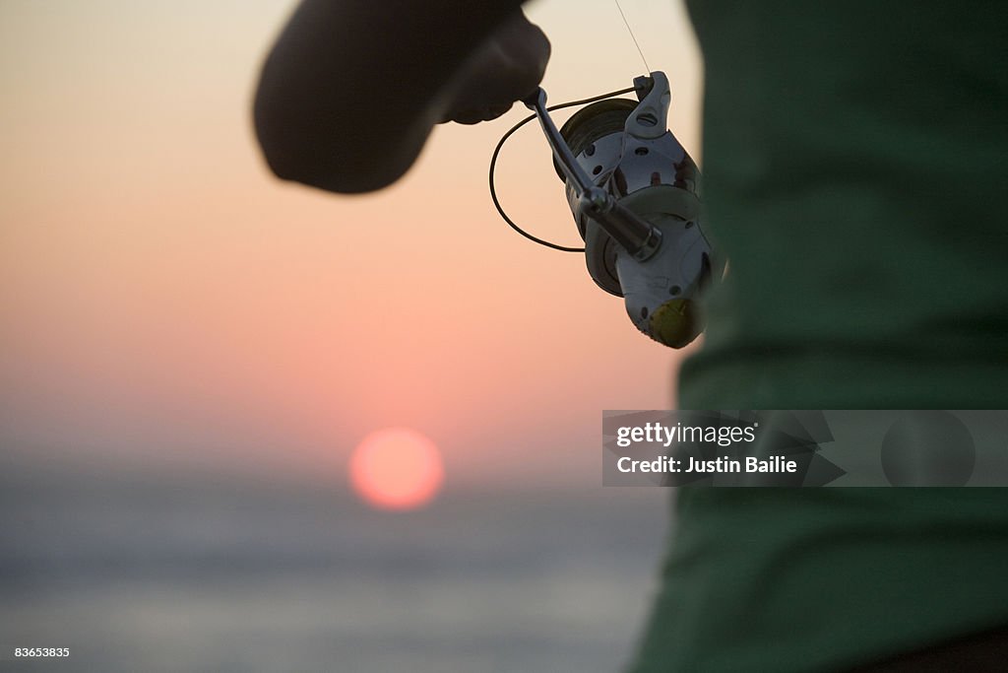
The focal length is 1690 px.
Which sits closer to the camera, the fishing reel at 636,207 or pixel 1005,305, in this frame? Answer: pixel 1005,305
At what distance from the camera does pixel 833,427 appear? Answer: 60.0 cm
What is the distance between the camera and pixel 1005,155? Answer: 59.5 cm
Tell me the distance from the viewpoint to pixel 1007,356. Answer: 58.4 cm
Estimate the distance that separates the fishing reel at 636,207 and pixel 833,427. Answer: 33.4 cm
